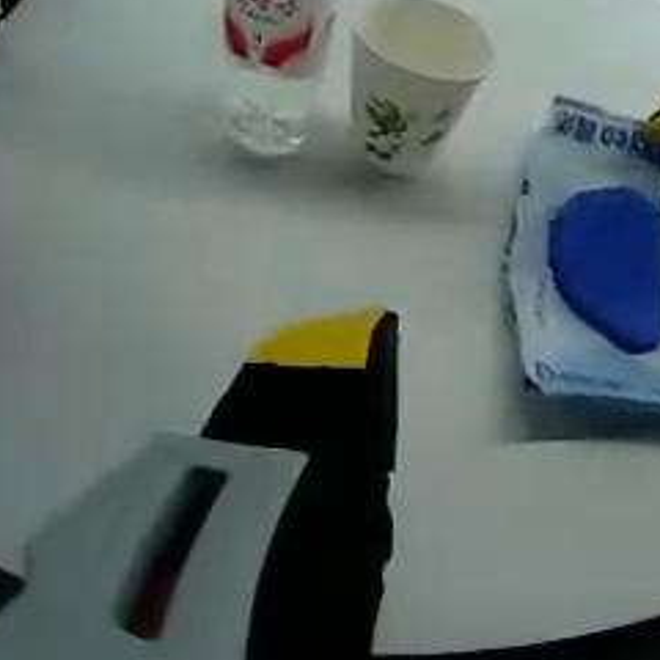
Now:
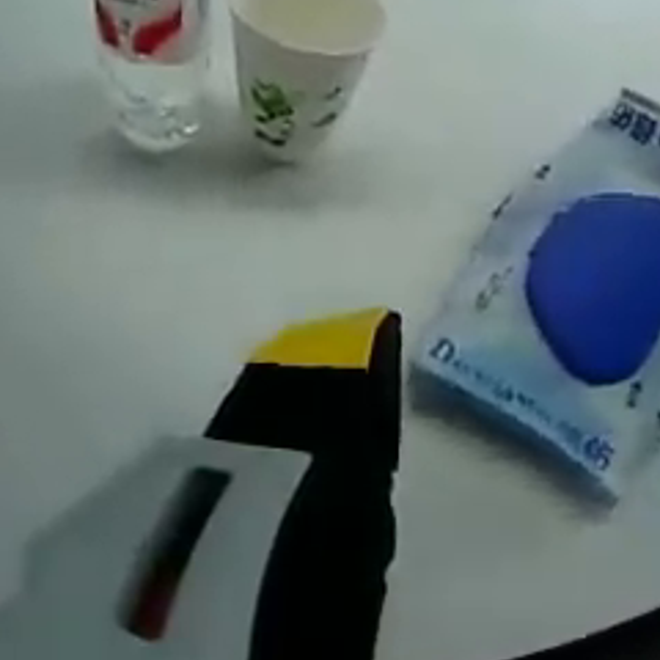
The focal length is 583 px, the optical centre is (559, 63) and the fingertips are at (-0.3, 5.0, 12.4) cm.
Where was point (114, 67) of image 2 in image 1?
[236, 76]
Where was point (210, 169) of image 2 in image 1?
[321, 176]
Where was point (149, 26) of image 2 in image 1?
[280, 42]
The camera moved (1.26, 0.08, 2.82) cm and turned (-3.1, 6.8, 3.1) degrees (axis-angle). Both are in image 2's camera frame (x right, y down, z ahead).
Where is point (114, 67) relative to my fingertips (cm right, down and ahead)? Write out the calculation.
Match in image 1: (236, 76)
Lens distortion: too large to triangulate
Depth: about 20.0 cm
Right of the camera: about -19.5 cm
Down from the camera: about 0.2 cm
Offset = (right, down, depth) - fingertips = (-19.5, 0.2, 20.0) - (-0.3, 5.0, 12.4) = (-19.2, -4.8, 7.6) cm
Between the fingers? no
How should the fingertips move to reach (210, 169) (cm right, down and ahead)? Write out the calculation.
Match in image 1: (321, 176)
Lens distortion: too large to triangulate
Depth: about 24.5 cm
Right of the camera: about -17.1 cm
Down from the camera: about 5.2 cm
Offset = (right, down, depth) - fingertips = (-17.1, 5.2, 24.5) - (-0.3, 5.0, 12.4) = (-16.8, 0.2, 12.1) cm
Between the fingers? no
